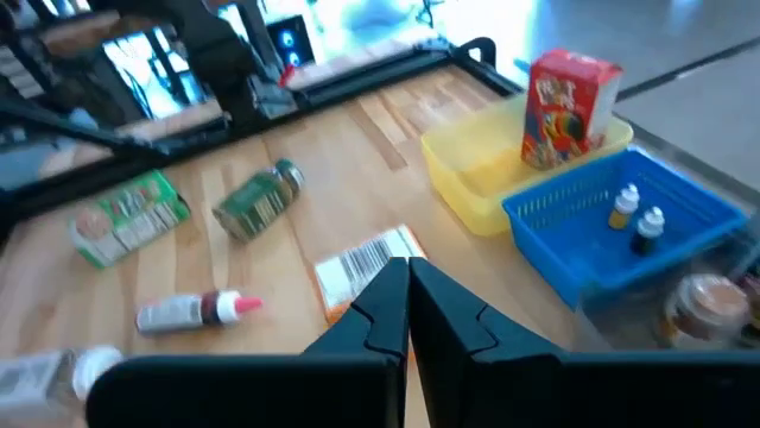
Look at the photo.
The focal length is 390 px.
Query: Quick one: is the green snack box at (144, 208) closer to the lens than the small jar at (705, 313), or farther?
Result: Farther.
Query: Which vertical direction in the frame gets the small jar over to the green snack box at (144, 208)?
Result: Up.
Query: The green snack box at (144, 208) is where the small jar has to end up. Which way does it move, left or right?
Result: Left.
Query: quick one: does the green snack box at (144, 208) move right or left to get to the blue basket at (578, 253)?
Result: Right.
